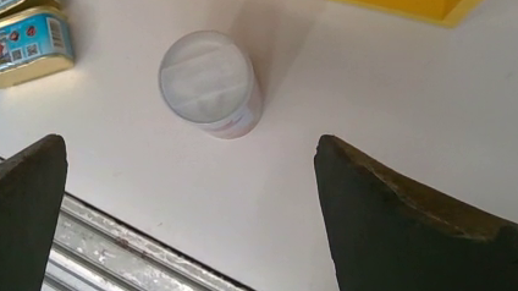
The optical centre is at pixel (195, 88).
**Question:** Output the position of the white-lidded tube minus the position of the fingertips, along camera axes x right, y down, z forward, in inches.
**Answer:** (0.4, -0.7, 6.8)

